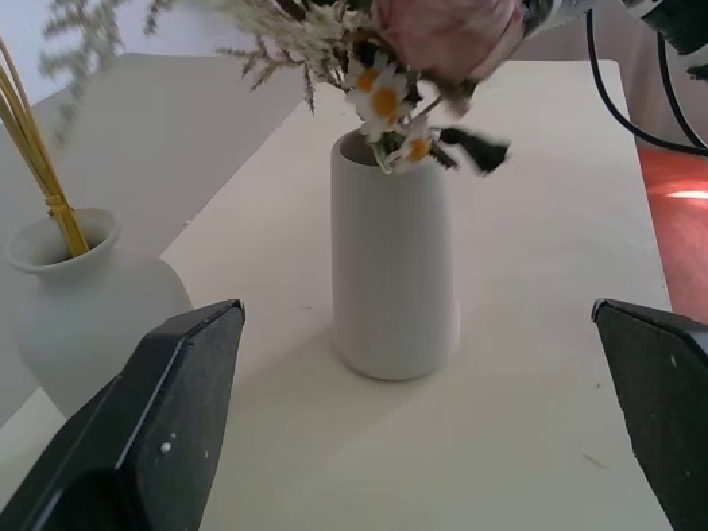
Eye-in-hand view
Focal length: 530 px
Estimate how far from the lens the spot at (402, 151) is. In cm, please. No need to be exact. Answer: 24
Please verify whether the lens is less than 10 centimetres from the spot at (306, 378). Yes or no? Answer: No.
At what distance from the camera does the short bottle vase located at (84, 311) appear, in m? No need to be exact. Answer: 0.23
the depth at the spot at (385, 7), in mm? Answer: 186
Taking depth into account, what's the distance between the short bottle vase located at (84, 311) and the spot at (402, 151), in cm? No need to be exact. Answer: 16
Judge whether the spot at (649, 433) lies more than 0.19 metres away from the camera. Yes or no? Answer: No.
